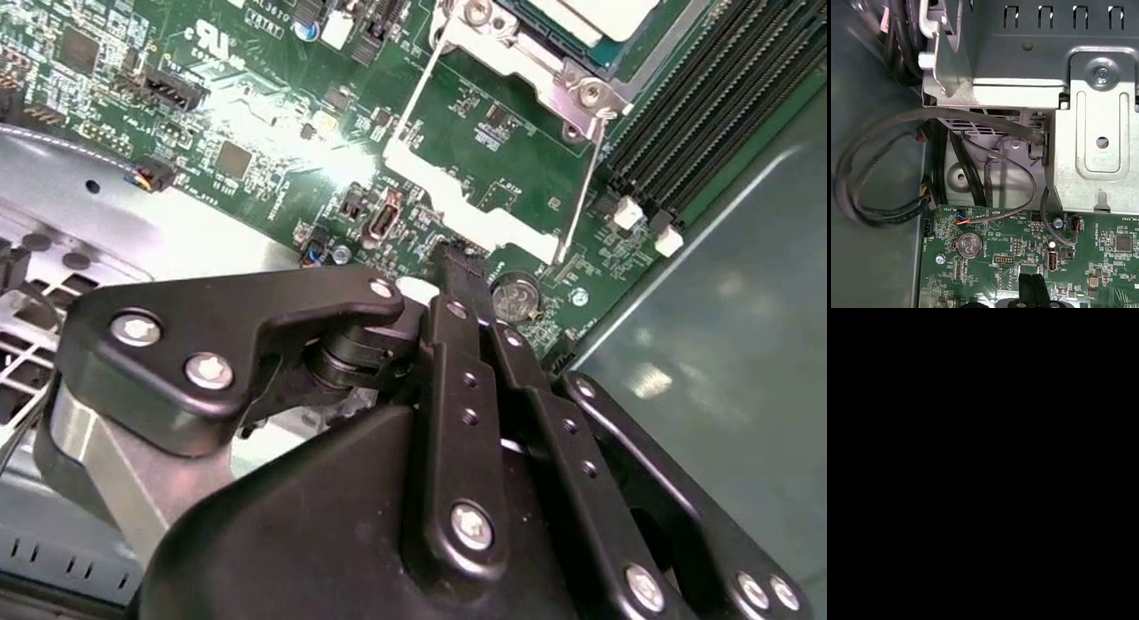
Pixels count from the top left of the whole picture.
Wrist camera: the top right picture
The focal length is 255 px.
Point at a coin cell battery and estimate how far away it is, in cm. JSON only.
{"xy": [967, 242], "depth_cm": 20.1}
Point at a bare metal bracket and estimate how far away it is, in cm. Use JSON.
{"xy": [1101, 148], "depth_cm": 12.8}
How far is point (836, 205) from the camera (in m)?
0.11
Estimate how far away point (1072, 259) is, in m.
0.20
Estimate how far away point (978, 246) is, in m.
0.20
